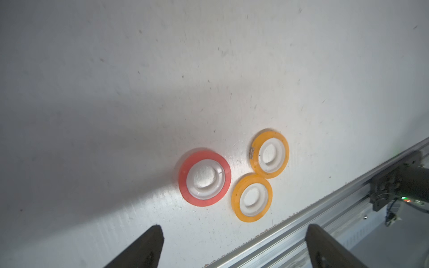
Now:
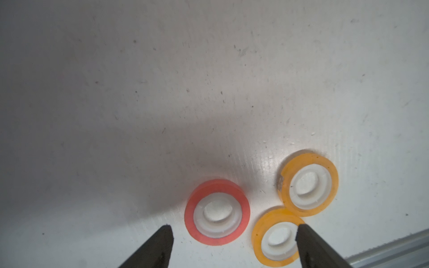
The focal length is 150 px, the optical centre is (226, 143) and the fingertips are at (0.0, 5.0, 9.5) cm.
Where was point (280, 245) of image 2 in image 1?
[253, 205]
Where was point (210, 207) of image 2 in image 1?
[199, 174]
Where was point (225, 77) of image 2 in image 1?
[211, 70]
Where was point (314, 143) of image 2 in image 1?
[272, 124]
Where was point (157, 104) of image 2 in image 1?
[157, 85]
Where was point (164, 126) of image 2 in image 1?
[162, 103]
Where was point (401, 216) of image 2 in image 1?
[326, 178]
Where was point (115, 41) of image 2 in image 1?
[122, 28]
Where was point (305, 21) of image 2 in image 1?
[264, 39]
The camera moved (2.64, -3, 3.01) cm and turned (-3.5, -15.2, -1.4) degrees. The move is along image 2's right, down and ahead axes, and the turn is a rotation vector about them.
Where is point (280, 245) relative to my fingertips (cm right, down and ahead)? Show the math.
Match in image 1: (253, 205)
Lens distortion: small
Corrected for the turn = (253, 205) rotated by (3.5, 15.2, 1.4) degrees = (294, 200)
Disparity in y = 200 - 245 = -45 px
Pixels from centre = 200 - 143 = 57 px
Depth = (focal length · move down - pixels from centre · move ahead) / disparity = (150 · (-3) - 57 · 3.01) / (-45) = (-450 - 171.57) / (-45) = -621.57 / (-45) = 13.8 cm
Right of the camera ≈ 4.9 cm
Down from the camera ≈ 8.7 cm
Offset = (right, down, depth) - fingertips = (4.9, 8.7, 13.8) - (0.0, 5.0, 9.5) = (4.9, 3.7, 4.3) cm
If I closed now, would that point be between the fingertips? no
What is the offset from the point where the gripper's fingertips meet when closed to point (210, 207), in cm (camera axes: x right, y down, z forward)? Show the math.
Match in image 1: (199, 174)
Lens distortion: small
Corrected for the turn = (199, 174) rotated by (3.5, 15.2, 1.4) degrees = (239, 164)
Disparity in y = 164 - 207 = -43 px
Pixels from centre = 164 - 143 = 21 px
Depth = (focal length · move down - pixels from centre · move ahead) / disparity = (150 · (-3) - 21 · 3.01) / (-43) = (-450 - 63.21) / (-43) = -513.21 / (-43) = 11.9 cm
Right of the camera ≈ -1.3 cm
Down from the camera ≈ 4.8 cm
Offset = (right, down, depth) - fingertips = (-1.3, 4.8, 11.9) - (0.0, 5.0, 9.5) = (-1.3, -0.2, 2.4) cm
If I closed now, would that point be between the fingertips? no
